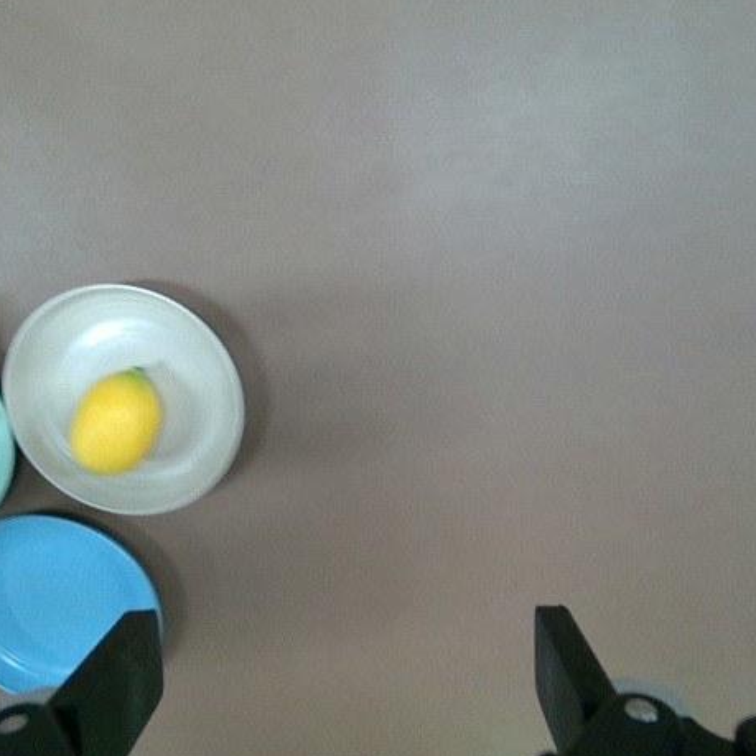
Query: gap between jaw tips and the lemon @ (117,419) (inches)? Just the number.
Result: 15.0
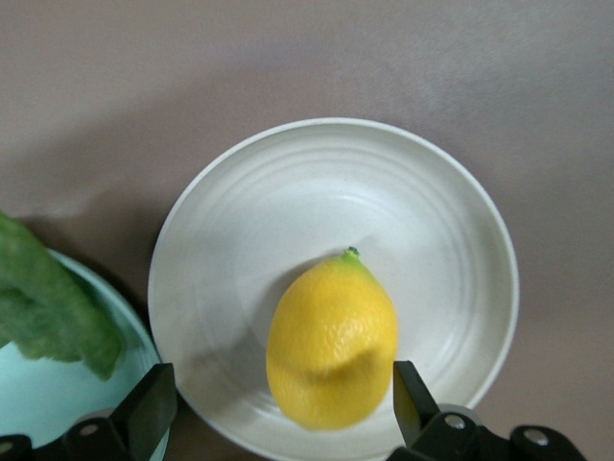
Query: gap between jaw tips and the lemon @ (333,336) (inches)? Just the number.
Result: 1.0
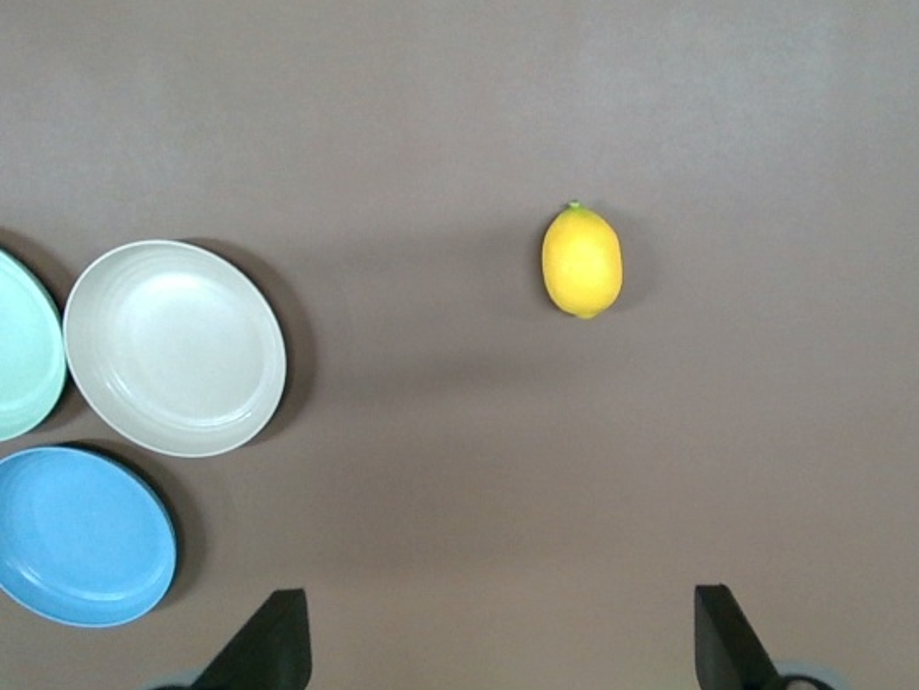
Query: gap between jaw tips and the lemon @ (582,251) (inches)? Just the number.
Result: 14.7
